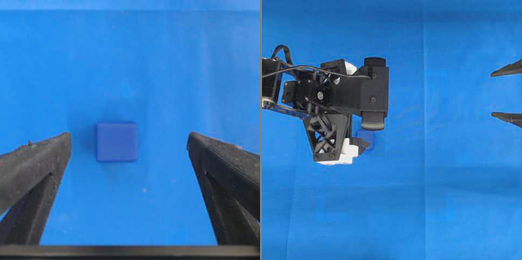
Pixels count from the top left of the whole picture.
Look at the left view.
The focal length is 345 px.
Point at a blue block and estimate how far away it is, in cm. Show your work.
Pixel: (117, 141)
Edges: (95, 141), (137, 141)
Size in pixels = 137 - 95 = 42 px
True size ≈ 3.8 cm
Depth = focal length × true size / size in pixels = 345 × 3.8 / 42 = 31.2 cm
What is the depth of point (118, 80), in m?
0.35
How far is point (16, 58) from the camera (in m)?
0.35
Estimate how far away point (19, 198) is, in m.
0.11
